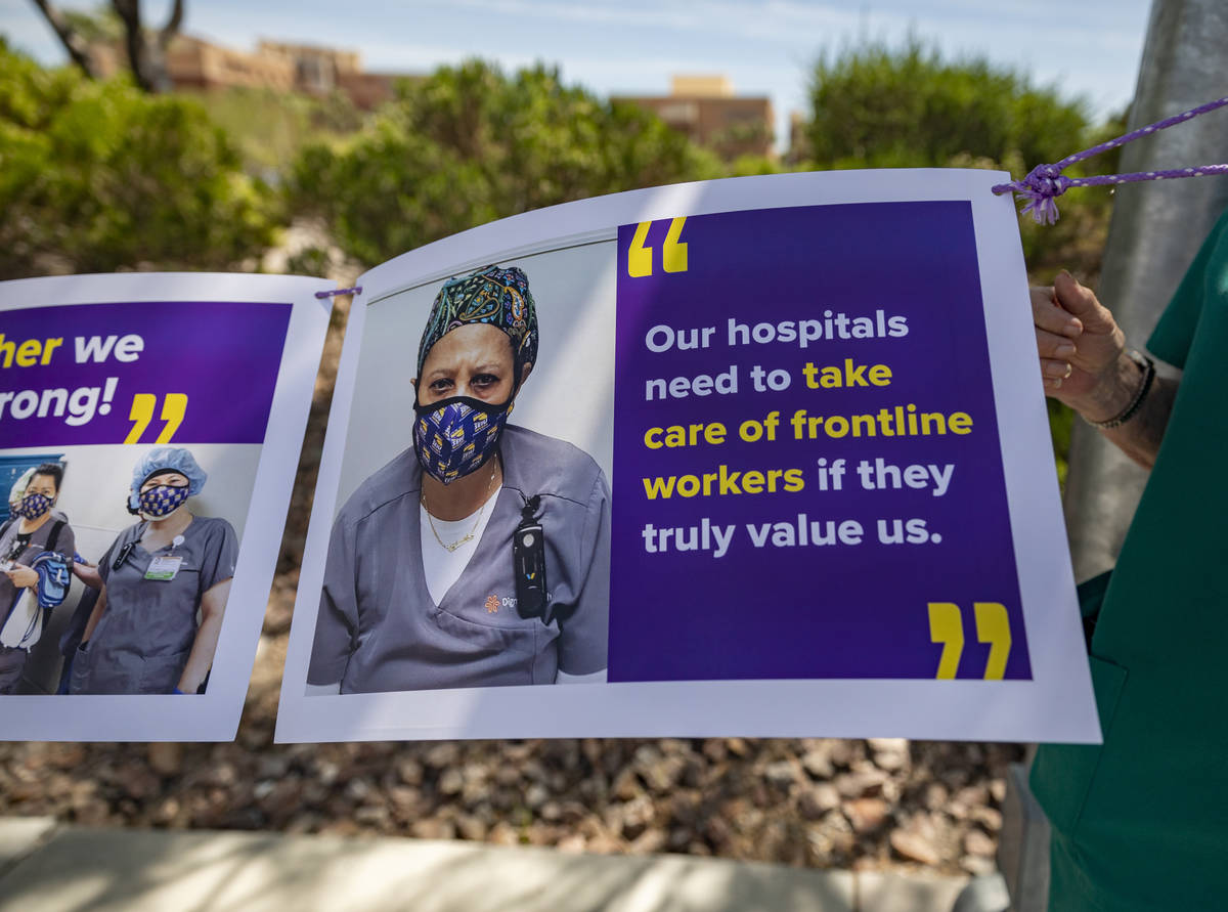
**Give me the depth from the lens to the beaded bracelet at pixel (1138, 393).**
79.4 centimeters

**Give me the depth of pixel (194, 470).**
75.6 centimeters

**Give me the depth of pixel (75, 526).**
75.2 centimeters

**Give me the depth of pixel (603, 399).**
68.3 centimeters

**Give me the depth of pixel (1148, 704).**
69.4 centimeters

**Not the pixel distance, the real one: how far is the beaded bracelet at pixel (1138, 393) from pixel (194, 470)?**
71.2 centimeters

